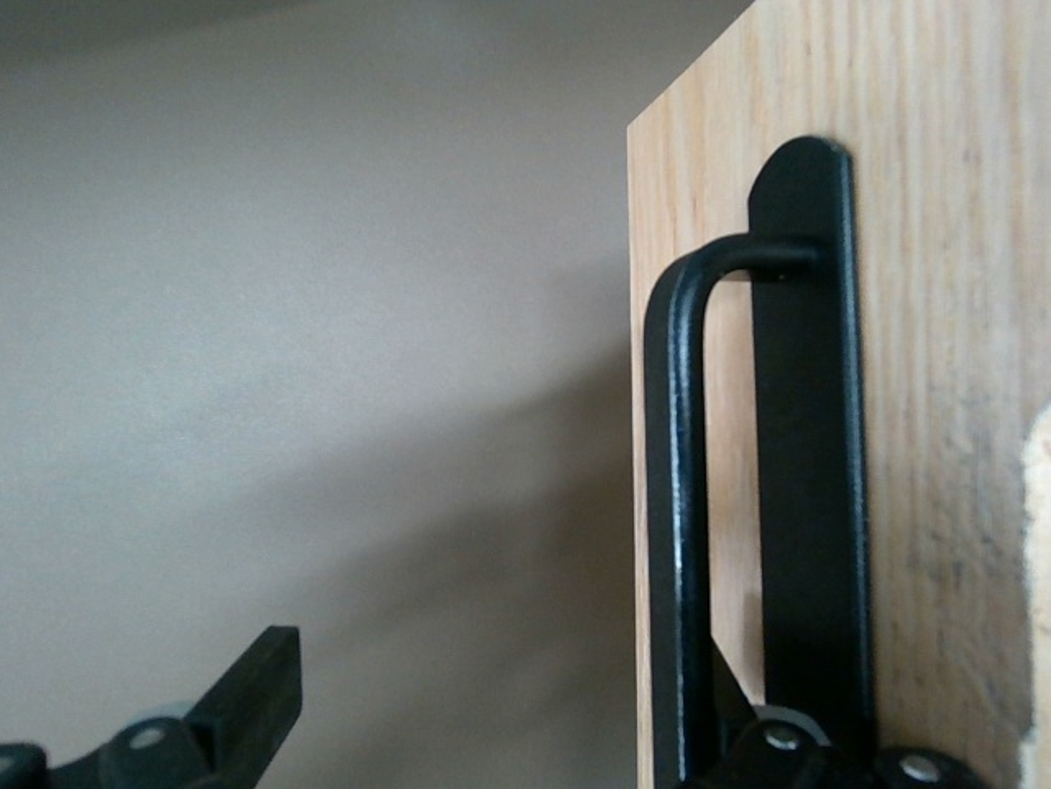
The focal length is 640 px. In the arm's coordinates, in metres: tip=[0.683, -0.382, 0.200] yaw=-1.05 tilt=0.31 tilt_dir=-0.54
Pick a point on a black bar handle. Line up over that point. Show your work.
Black bar handle: pixel (677, 525)
Where the gripper would land: (410, 490)
Error right in the picture: about 0.022 m
Error up in the picture: about 0.032 m (as if seen from straight overhead; perspective puts the point's pixel below the landing spot)
Picture right, in the arm's axes = (cos(yaw), sin(yaw)) = (cos(-1.05), sin(-1.05)) = (0.498, -0.867)
Picture up, in the arm's axes = (-sin(yaw), cos(yaw)) = (0.867, 0.498)
Move = error right * picture right + error up * picture up = 0.022 * (0.498, -0.867) + 0.032 * (0.867, 0.498) = (0.039, -0.003) m
Target = tip + move = (0.683, -0.382) + (0.039, -0.003) = (0.722, -0.385) m
Length of the move = sqrt(0.039^2 + (-0.003)^2) = 0.039 m
Lined up to begin with (within 0.02 m)? 0.039 >= 0.02, so no
